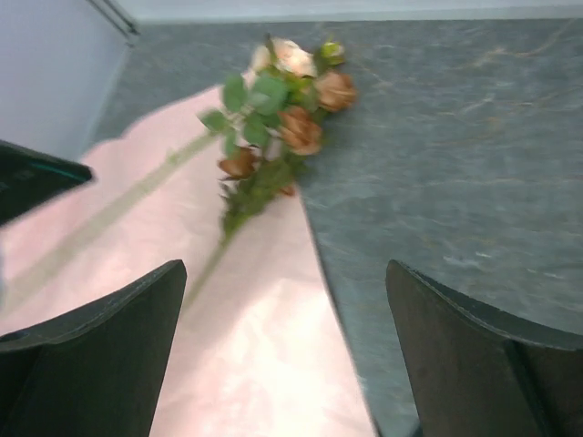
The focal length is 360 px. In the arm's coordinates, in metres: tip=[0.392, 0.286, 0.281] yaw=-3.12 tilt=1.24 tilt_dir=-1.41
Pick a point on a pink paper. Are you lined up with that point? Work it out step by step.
Pink paper: at (260, 364)
Going straight down, the gripper lands at: (381, 316)
Gap right in the image ~ -0.142 m
Gap up in the image ~ -0.049 m
Image right, in the arm's axes = (cos(yaw), sin(yaw)) = (cos(-3.12), sin(-3.12)) = (-1.000, -0.022)
Image up, in the arm's axes = (-sin(yaw), cos(yaw)) = (0.022, -1.000)
Move = gap right * image right + gap up * image up = -0.142 * (-1.000, -0.022) + (-0.049) * (0.022, -1.000) = (0.141, 0.052) m
Goal = tip + move = (0.392, 0.286) + (0.141, 0.052) = (0.533, 0.338) m
Distance to move = sqrt(0.141**2 + 0.052**2) = 0.150 m
Lined up (within 0.02 m)? 0.150 >= 0.02, so no
